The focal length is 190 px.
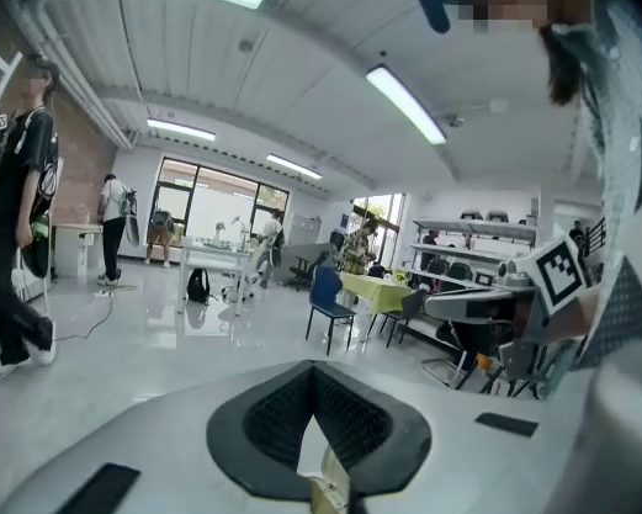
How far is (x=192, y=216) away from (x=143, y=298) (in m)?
2.90

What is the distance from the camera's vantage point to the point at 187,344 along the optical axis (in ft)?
4.13

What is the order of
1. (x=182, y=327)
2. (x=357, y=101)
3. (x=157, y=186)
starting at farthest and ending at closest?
(x=157, y=186)
(x=357, y=101)
(x=182, y=327)

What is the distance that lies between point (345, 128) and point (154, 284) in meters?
3.77

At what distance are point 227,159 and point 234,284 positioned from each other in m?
3.23

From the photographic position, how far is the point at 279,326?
2133 millimetres

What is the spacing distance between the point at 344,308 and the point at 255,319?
1103mm

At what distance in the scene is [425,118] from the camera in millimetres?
1528

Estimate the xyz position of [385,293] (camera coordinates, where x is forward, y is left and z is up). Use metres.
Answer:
(2.170, -0.776, -0.438)

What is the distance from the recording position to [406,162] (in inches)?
117.84

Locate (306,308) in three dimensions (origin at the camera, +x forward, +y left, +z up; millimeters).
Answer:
(3035, 244, -869)

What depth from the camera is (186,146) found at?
3.40 m

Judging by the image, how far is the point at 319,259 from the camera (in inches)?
181.59

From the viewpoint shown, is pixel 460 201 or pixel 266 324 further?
pixel 460 201

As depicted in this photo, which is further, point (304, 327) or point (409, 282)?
point (409, 282)

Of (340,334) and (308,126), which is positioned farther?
(308,126)

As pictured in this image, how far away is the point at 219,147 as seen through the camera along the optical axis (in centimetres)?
360.1

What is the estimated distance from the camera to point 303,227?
5072mm

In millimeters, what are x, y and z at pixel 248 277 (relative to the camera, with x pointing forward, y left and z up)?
(2605, 1068, -301)

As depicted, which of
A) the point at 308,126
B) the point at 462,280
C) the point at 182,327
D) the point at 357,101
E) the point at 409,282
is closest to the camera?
the point at 182,327

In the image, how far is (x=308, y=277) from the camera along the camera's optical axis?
4.41m

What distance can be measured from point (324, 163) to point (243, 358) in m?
3.48

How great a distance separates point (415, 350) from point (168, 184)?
591.4 centimetres
